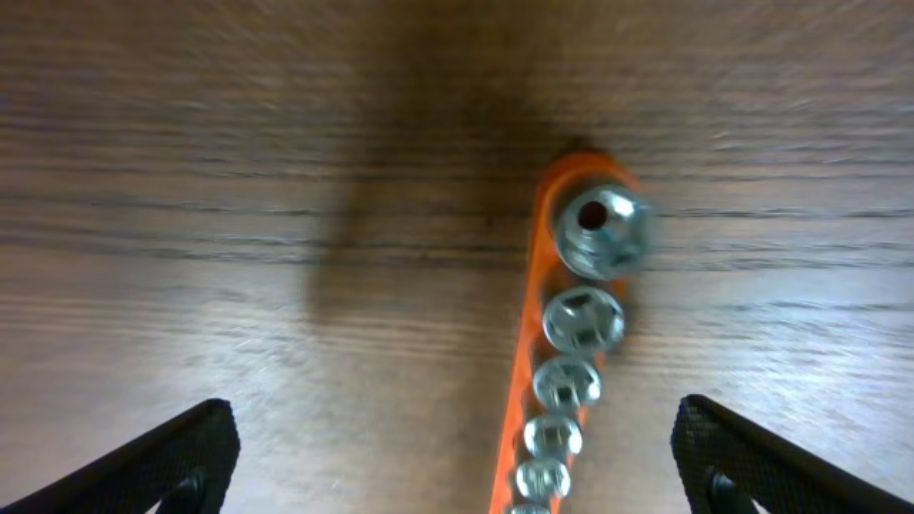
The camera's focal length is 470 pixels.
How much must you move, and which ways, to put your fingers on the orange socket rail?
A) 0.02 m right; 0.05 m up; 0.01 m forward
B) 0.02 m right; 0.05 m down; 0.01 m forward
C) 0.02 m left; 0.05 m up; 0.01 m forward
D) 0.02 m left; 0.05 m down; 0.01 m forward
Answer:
A
